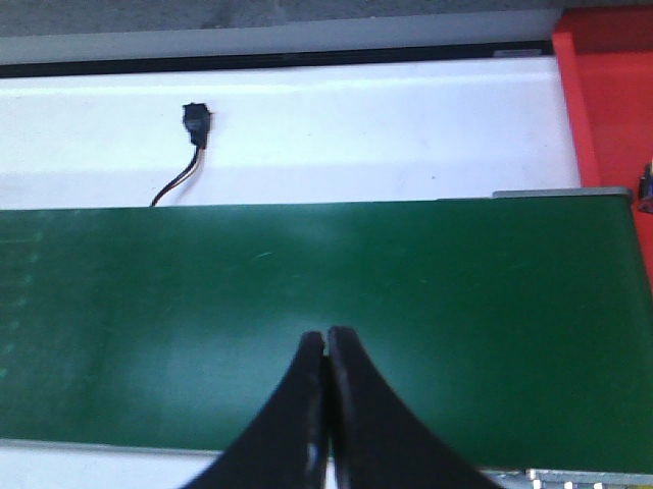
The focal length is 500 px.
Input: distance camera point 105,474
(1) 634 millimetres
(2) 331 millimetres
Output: (2) 331 millimetres
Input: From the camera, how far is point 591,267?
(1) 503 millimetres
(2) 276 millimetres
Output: (2) 276 millimetres
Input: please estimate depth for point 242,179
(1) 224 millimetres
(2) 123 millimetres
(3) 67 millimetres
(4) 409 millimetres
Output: (4) 409 millimetres
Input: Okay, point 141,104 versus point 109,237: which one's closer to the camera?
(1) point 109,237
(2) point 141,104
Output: (1) point 109,237
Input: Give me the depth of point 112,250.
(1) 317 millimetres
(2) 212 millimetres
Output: (1) 317 millimetres
